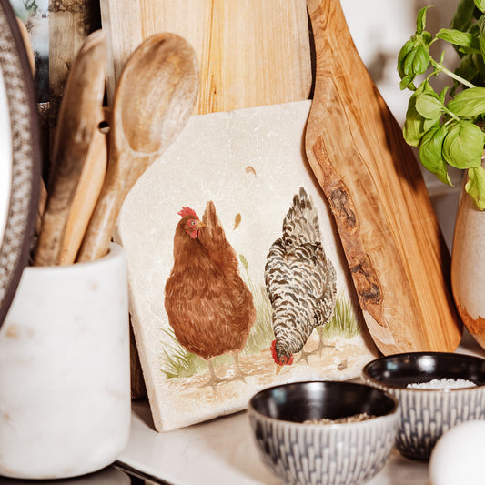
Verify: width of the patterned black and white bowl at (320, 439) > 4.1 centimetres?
yes
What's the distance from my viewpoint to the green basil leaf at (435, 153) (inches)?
37.0 inches
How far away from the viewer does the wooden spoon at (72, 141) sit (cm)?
75.8 centimetres
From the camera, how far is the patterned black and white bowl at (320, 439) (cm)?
70.5 centimetres
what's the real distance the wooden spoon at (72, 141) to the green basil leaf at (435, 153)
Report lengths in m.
0.341 metres
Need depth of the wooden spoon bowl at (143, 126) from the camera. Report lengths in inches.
29.5 inches
